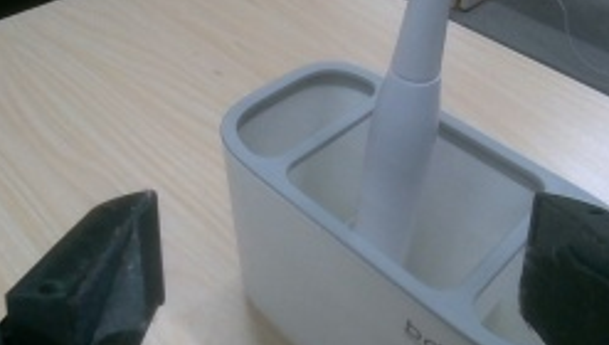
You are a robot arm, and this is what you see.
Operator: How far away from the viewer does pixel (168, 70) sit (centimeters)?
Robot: Approximately 41.7 cm.
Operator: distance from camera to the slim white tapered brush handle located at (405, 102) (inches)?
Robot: Approximately 6.7 in.
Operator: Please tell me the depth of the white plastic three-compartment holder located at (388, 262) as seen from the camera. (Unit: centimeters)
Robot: Approximately 16.5 cm.
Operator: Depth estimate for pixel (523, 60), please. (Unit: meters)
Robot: Approximately 0.442 m.
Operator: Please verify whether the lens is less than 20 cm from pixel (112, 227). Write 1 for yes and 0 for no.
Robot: 1
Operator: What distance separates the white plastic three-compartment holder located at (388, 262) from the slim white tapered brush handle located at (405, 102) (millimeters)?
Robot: Approximately 51 mm.
